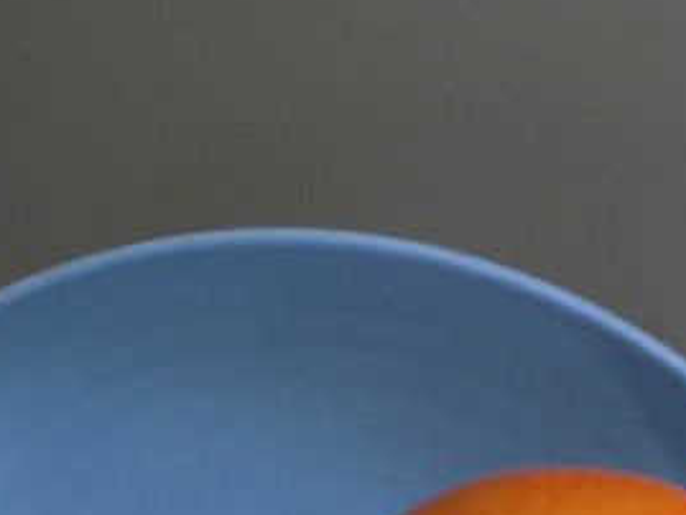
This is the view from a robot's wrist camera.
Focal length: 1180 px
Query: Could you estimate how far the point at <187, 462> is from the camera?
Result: It's roughly 221 mm from the lens.
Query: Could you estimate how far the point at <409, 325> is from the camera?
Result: It's roughly 206 mm from the lens.
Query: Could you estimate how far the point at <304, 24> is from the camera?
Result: It's roughly 225 mm from the lens.
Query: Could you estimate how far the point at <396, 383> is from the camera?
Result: It's roughly 211 mm from the lens.
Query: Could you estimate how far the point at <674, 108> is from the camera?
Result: It's roughly 213 mm from the lens.
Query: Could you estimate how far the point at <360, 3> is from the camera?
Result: It's roughly 223 mm from the lens.
